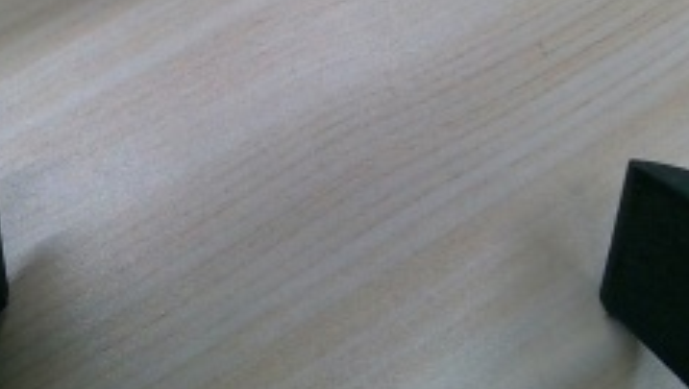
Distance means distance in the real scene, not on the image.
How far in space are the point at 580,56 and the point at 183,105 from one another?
108 mm

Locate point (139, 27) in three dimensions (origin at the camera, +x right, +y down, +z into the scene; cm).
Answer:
(-5.5, -4.5, 16.1)

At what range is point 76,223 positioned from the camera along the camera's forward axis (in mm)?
138

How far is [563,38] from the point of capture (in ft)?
0.59

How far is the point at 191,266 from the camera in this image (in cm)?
13.9

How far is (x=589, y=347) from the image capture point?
147mm

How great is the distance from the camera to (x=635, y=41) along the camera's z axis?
0.604 ft

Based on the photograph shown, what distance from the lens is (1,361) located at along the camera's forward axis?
123 millimetres

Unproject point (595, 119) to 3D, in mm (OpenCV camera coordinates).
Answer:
(63, -20, 171)

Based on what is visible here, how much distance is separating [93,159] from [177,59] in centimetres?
3.5

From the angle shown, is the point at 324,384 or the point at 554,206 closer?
the point at 324,384

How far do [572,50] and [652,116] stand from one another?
0.03m

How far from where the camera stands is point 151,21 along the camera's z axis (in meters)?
0.16

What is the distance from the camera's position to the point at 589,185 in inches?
6.42

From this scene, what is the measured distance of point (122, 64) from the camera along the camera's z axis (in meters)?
0.16

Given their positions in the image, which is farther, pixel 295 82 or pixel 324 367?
pixel 295 82

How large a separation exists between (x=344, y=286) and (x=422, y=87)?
2.27 inches

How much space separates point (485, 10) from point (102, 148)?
0.11 meters

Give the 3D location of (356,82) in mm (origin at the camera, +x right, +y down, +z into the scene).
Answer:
(2, -29, 165)

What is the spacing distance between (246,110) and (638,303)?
0.308 ft
